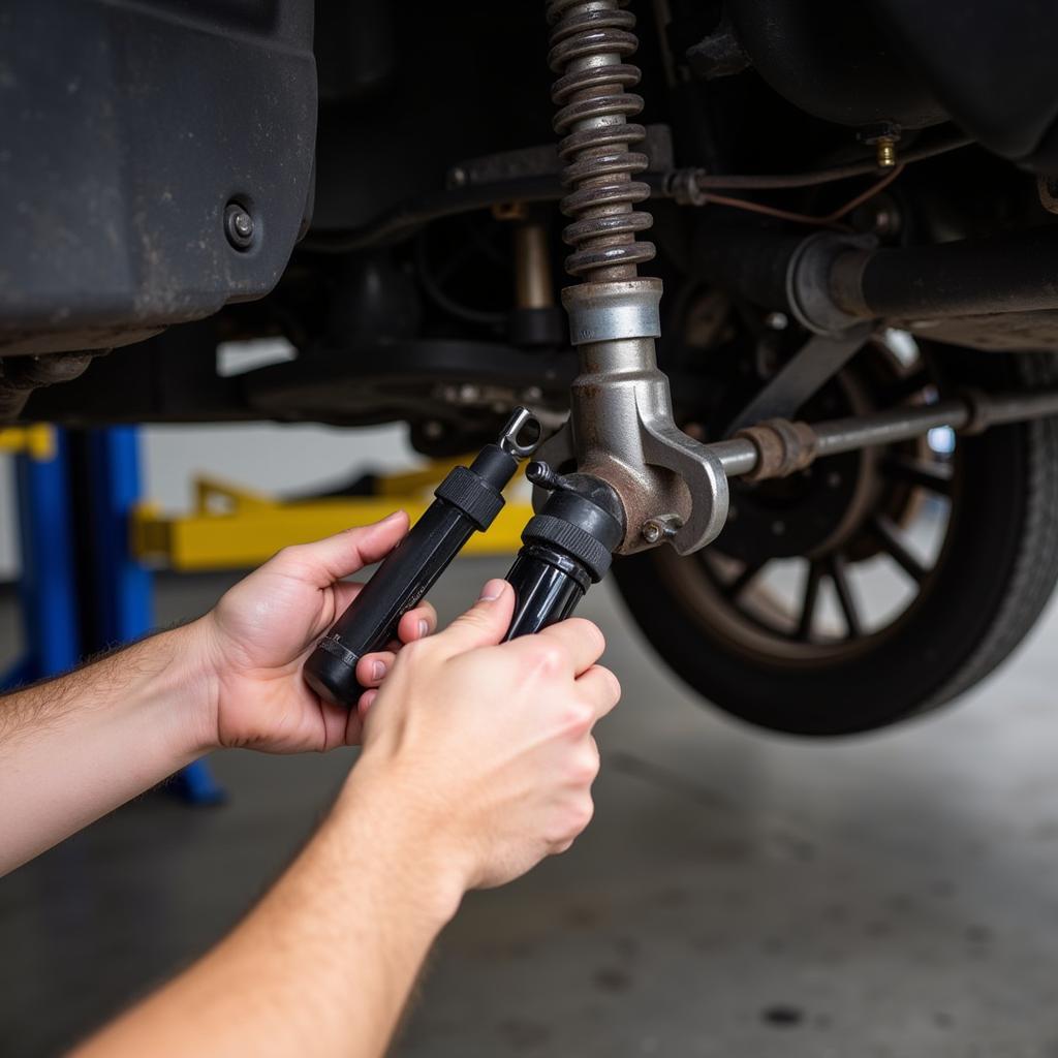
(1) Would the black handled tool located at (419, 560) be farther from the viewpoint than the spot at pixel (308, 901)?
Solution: Yep
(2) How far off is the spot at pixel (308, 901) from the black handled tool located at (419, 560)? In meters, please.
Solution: 0.187 meters
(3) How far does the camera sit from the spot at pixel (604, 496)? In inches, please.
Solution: 33.3 inches
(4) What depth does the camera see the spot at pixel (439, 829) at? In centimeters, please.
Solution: 74.4 centimeters
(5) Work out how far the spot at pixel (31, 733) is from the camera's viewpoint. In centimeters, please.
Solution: 92.4 centimeters
